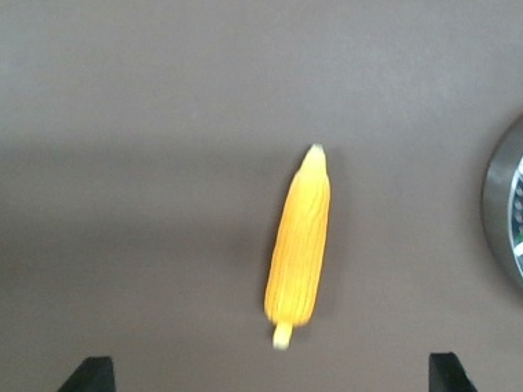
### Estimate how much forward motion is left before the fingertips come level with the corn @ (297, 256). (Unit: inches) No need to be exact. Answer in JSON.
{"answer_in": 13}

